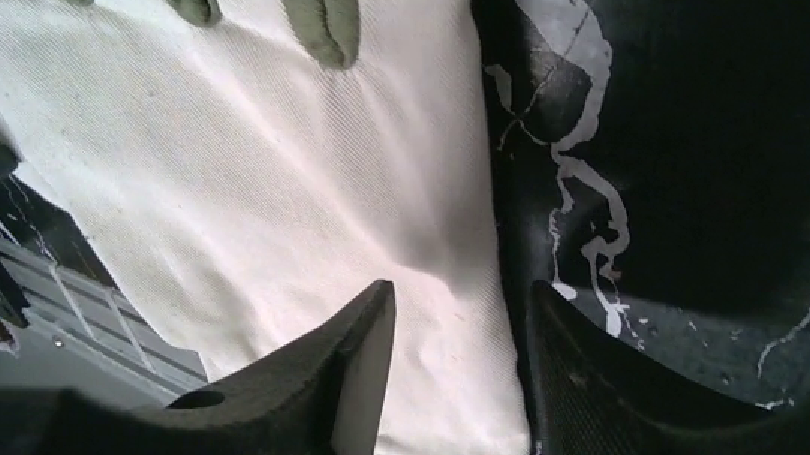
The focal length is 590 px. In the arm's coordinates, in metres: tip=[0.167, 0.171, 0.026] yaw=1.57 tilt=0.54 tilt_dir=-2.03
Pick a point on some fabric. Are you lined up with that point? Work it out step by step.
Fabric: pixel (241, 178)
Going straight down, the gripper lands at: (469, 281)
Gap right in the image ~ -0.065 m
Gap up in the image ~ 0.017 m
Image right, in the arm's axes = (cos(yaw), sin(yaw)) = (cos(1.57), sin(1.57)) = (0.001, 1.000)
Image up, in the arm's axes = (-sin(yaw), cos(yaw)) = (-1.000, 0.001)
Move = gap right * image right + gap up * image up = -0.065 * (0.001, 1.000) + 0.017 * (-1.000, 0.001) = (-0.017, -0.065) m
New position = tip + move = (0.167, 0.171) + (-0.017, -0.065) = (0.150, 0.106) m
Length of the move = sqrt((-0.017)**2 + (-0.065)**2) = 0.067 m
Lined up (within 0.02 m)? 0.067 >= 0.02, so no
